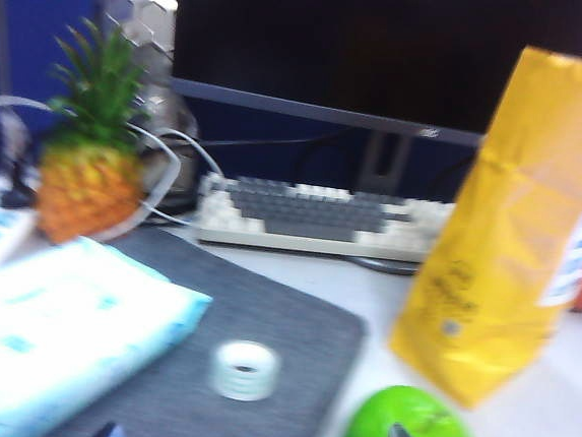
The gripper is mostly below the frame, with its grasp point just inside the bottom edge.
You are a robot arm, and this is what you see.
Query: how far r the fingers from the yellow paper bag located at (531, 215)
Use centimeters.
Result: 29.1 centimeters
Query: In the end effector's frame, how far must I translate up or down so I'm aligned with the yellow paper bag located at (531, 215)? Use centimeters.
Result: 5.9 centimeters down
